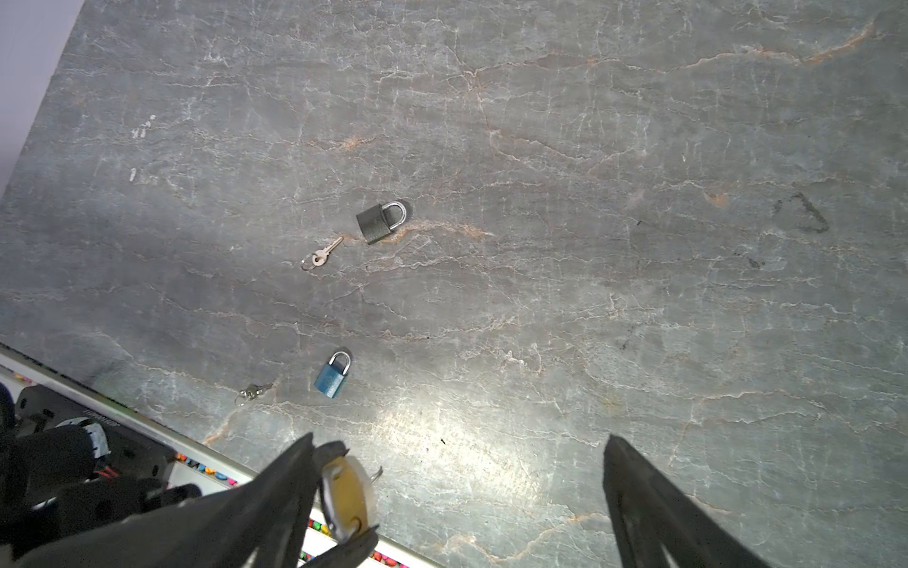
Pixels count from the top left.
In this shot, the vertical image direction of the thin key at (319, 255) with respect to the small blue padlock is up.
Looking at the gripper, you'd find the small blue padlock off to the left in this shot.
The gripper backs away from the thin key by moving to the right.
